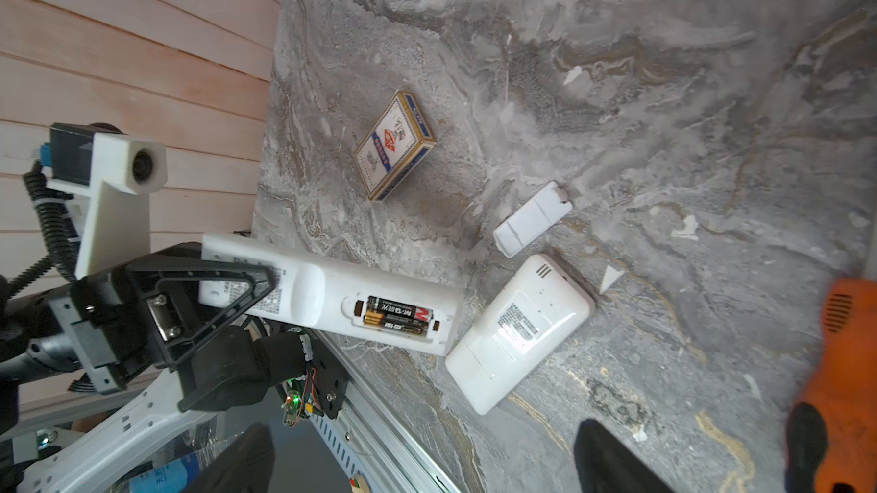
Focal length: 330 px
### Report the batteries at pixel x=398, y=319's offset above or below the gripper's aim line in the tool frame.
down 5.4 centimeters

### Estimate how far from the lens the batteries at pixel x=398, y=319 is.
22.9 centimeters

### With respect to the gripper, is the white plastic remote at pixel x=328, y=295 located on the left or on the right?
left

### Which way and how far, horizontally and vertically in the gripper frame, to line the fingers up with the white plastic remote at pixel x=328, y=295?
left 6.1 centimeters, down 3.7 centimeters

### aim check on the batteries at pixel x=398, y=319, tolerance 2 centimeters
no

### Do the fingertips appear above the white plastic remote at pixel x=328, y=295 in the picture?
no

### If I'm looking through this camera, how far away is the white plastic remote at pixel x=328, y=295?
22.2 centimeters

